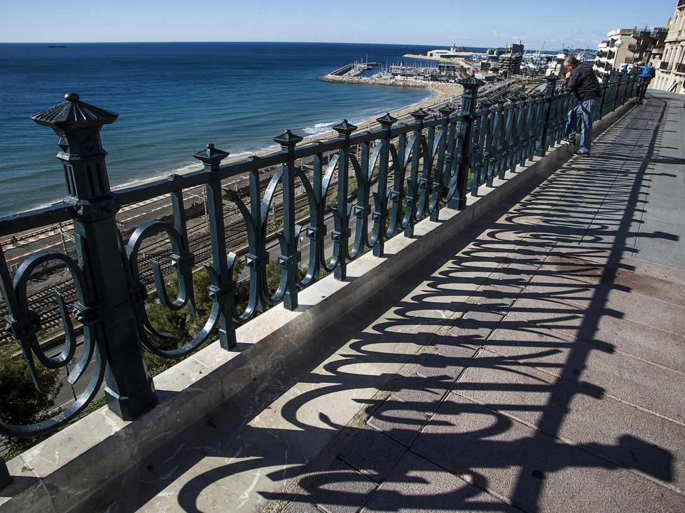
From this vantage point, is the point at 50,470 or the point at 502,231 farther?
the point at 502,231

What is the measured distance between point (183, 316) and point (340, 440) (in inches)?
540

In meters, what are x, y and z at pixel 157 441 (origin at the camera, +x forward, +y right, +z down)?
(2.27, -0.89, 0.90)

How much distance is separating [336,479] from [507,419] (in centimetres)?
97

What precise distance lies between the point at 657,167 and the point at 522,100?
3683 millimetres

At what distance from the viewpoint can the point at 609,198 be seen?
6.24m

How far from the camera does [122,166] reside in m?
46.0

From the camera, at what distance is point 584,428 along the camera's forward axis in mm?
2381

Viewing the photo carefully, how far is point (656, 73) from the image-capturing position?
56764 millimetres

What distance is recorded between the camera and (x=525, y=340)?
10.2 feet

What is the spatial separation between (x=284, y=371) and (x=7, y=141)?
2637 inches

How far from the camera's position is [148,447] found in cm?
224

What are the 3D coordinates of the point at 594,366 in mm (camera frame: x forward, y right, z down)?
(2868, 1589, 691)

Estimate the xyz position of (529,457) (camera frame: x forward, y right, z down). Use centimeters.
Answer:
(220, 90, 97)

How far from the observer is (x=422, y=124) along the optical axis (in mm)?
3761

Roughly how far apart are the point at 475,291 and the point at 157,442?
2.57 metres

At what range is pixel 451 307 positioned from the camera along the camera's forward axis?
139 inches

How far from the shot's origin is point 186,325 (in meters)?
15.6

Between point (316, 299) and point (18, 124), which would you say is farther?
point (18, 124)

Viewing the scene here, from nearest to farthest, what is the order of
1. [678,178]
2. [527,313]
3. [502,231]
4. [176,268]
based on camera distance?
[176,268], [527,313], [502,231], [678,178]

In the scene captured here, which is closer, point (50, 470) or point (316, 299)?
point (50, 470)

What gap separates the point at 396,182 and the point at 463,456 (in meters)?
2.15

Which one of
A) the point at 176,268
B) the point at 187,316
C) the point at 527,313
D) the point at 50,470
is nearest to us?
the point at 50,470
